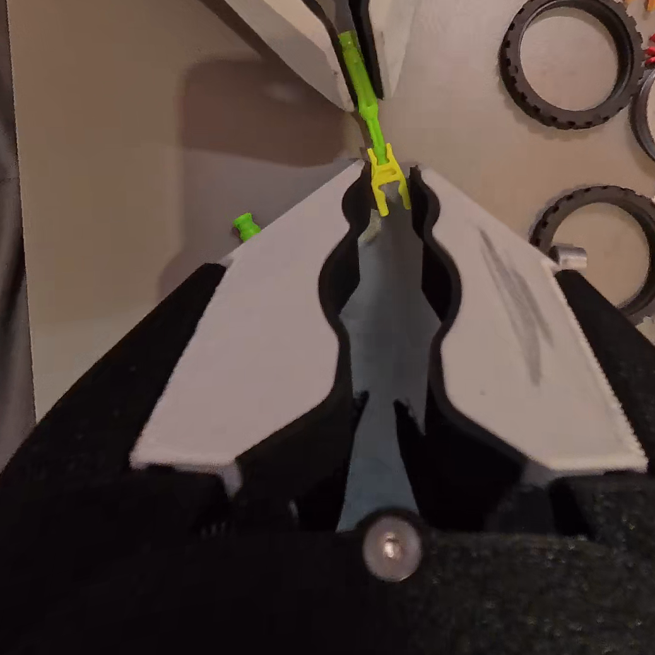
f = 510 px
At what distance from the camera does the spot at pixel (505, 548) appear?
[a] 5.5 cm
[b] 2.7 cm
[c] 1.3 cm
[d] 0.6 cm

[a] 5.5 cm

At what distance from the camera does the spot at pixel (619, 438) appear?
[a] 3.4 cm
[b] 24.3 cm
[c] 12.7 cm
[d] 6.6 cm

[d] 6.6 cm

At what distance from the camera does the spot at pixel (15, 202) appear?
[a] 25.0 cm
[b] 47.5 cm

[a] 25.0 cm

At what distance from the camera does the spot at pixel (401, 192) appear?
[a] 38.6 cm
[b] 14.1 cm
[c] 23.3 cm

[b] 14.1 cm

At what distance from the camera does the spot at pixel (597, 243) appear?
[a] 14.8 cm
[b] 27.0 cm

[a] 14.8 cm

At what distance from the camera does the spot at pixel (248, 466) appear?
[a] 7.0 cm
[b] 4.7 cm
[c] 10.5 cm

[a] 7.0 cm

